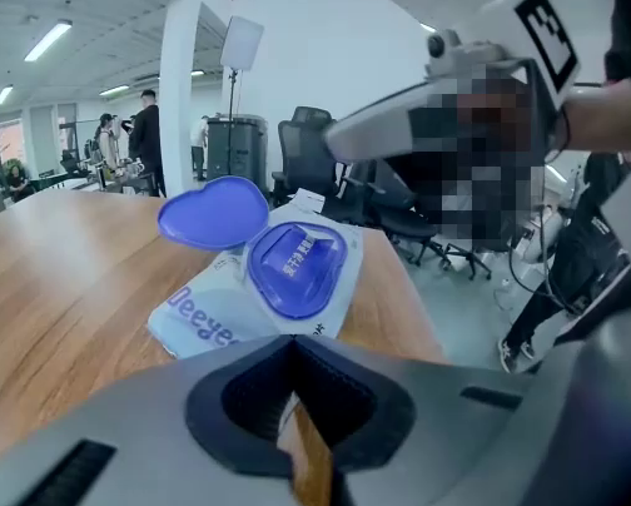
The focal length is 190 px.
In three-dimensional space, how far apart are the pack seen at (215, 304) and the lid seen at (213, 217)?

0.08 meters

State how much farther from the camera point (415, 247) is than the pack seen at (215, 304).

1.98 meters

Find out if the lid seen at (213, 217) is farther than 0.1 meters from the camera

yes

Depth reading at point (248, 137)?

1.52 meters

Is point (253, 99) less than 1 meter away from where the picture was taken?

no

